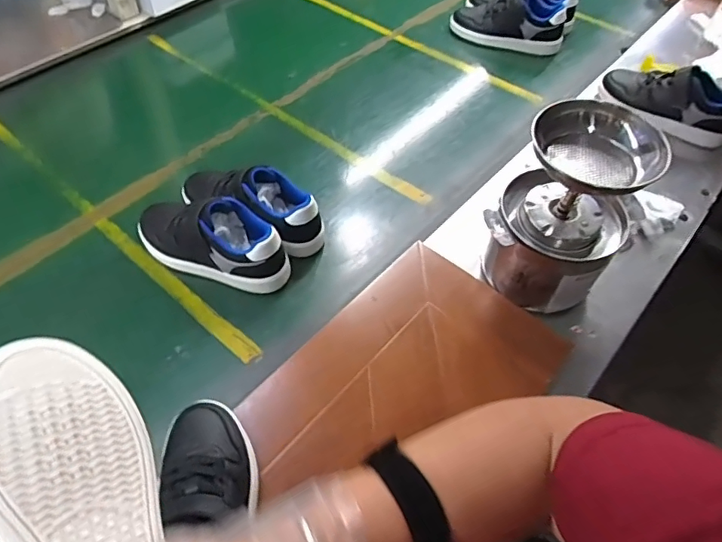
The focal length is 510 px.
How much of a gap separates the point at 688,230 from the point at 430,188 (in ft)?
1.228

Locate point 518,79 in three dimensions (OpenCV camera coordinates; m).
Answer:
(0.336, -0.408, 1.097)

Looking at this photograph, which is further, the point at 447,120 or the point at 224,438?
the point at 447,120

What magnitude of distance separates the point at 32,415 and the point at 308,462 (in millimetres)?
287

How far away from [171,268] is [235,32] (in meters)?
0.768

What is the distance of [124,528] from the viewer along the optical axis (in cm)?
28.2

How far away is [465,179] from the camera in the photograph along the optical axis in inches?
32.39

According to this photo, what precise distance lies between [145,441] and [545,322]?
1.533ft

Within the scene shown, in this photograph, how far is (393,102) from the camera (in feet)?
3.212

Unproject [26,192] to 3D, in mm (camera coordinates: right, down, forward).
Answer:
(-527, -124, 790)

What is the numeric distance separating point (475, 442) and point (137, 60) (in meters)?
1.176

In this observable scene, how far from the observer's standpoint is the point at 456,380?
0.569m

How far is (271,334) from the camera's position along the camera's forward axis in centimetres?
67.1

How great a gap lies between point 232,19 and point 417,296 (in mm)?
922

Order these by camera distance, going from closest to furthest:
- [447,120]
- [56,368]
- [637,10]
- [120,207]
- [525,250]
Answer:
1. [56,368]
2. [525,250]
3. [120,207]
4. [447,120]
5. [637,10]

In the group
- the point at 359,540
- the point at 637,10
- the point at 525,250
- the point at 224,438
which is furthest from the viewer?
the point at 637,10

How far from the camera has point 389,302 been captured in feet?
2.064

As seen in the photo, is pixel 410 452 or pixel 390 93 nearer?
pixel 410 452

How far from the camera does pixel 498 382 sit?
56.9 centimetres

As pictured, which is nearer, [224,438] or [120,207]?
[224,438]

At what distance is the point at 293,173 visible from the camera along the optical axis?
81.8cm

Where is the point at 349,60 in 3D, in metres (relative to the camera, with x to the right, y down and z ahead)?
(-0.023, -0.413, 1.004)

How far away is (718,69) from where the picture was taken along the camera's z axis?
3.541 ft
